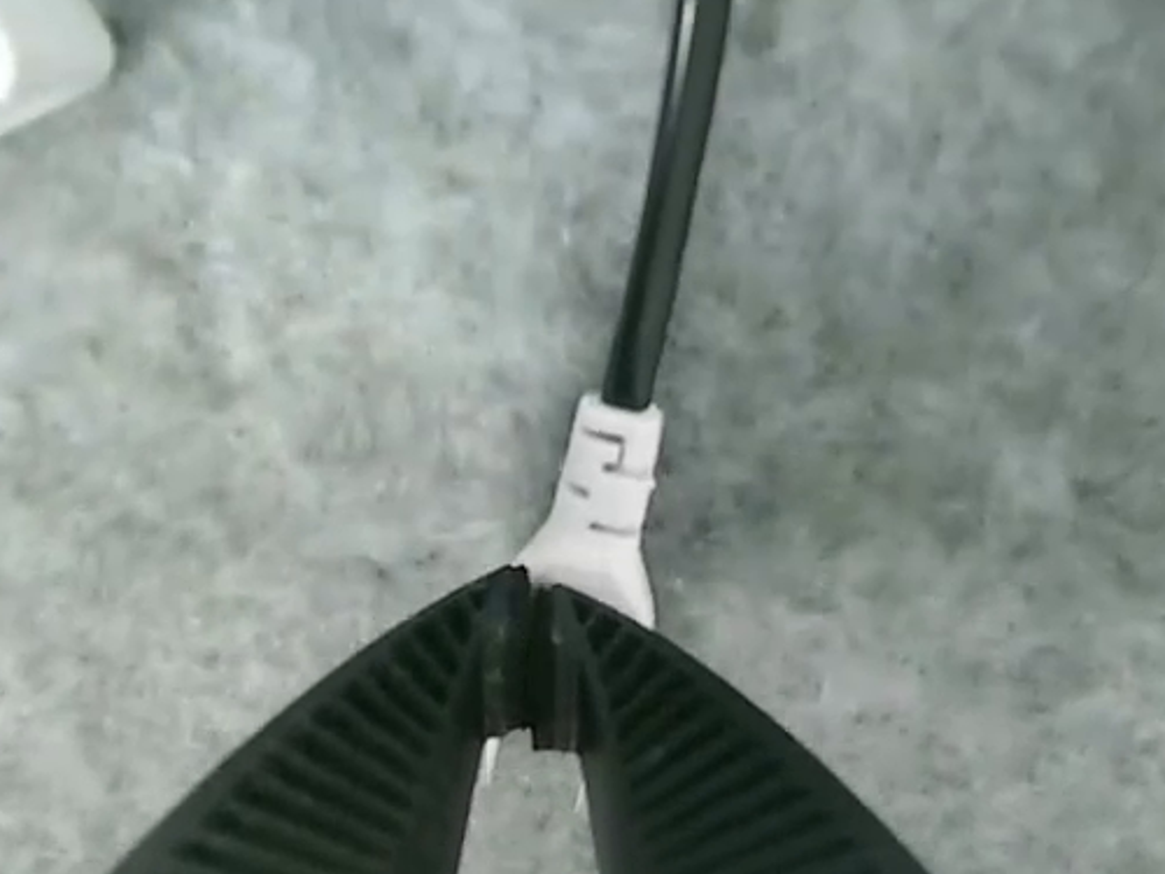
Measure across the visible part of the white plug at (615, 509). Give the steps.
True size ~ 2.4 cm
Opposite edges: (583, 593), (655, 406)
Size in pixels = sqrt((655 - 583)**2 + (593 - 406)**2) = 200 px
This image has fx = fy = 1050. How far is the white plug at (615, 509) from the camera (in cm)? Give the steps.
Distance = focal length * true size / size in pixels = 1050 * 2.4 / 200 = 12.6 cm
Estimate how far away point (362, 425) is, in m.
0.12
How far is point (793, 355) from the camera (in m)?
0.11
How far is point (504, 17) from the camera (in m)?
0.10
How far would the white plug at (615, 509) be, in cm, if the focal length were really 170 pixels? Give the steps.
Distance = focal length * true size / size in pixels = 170 * 2.4 / 200 = 2.0 cm
